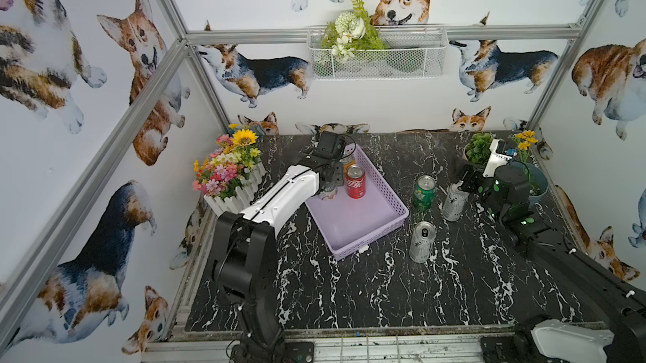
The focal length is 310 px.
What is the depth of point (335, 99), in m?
1.163
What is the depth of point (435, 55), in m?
0.992
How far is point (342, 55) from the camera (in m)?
0.832
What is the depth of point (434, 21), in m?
0.941
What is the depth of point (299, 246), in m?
0.945
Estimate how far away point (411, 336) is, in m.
0.803
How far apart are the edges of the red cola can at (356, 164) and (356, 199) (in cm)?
12.4
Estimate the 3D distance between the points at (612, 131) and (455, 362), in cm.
74.2
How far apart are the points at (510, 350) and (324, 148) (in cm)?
65.8
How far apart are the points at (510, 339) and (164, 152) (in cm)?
101.3
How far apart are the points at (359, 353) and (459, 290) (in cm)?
30.8
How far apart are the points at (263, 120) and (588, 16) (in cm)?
112.3
